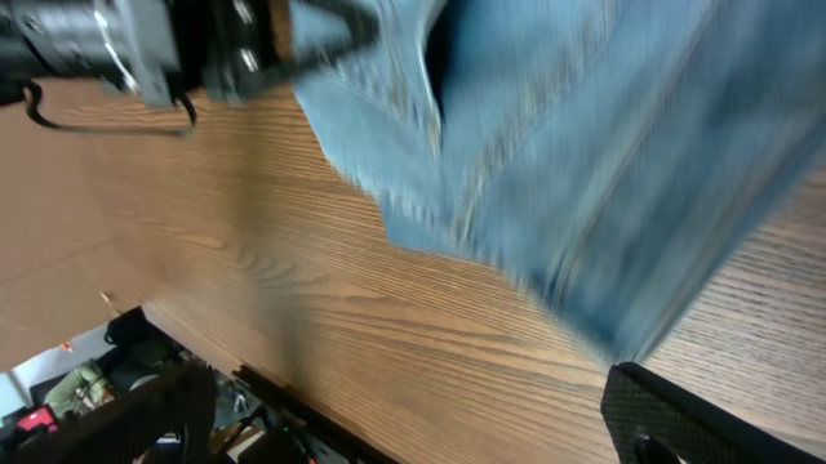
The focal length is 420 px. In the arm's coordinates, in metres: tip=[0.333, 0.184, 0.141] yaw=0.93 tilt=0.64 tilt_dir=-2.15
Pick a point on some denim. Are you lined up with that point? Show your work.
Denim: pixel (574, 154)
Where the gripper would land if it went straight down: (596, 190)
Error right in the image ≈ -0.013 m
Error up in the image ≈ 0.015 m
Image right, in the arm's axes = (cos(yaw), sin(yaw)) = (cos(0.93), sin(0.93)) = (0.598, 0.802)
Image up, in the arm's axes = (-sin(yaw), cos(yaw)) = (-0.802, 0.598)
Move = error right × image right + error up × image up = -0.013 × (0.598, 0.802) + 0.015 × (-0.802, 0.598) = (-0.020, -0.001) m
Goal = tip + move = (0.333, 0.184) + (-0.020, -0.001) = (0.313, 0.183) m
Distance to move = √((-0.020)² + (-0.001)²) = 0.02002 m
Lined up (within 0.02 m)? 0.02002 ≥ 0.02, so no
